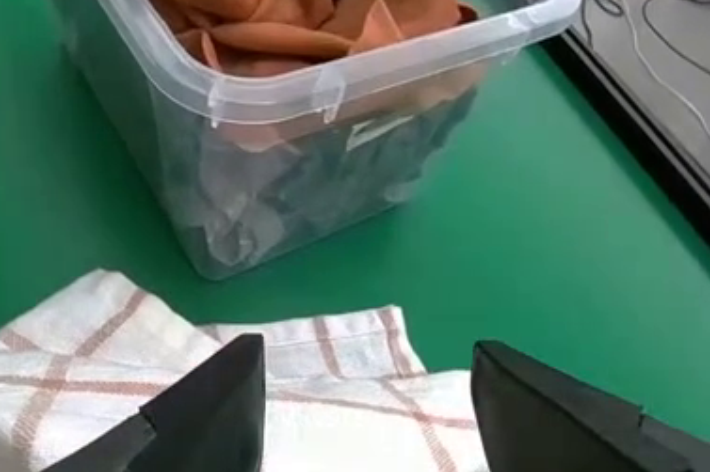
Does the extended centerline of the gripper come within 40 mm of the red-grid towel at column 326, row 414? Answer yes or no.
no

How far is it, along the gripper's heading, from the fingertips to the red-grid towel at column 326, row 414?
83 mm

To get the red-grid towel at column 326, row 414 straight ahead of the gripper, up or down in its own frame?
down

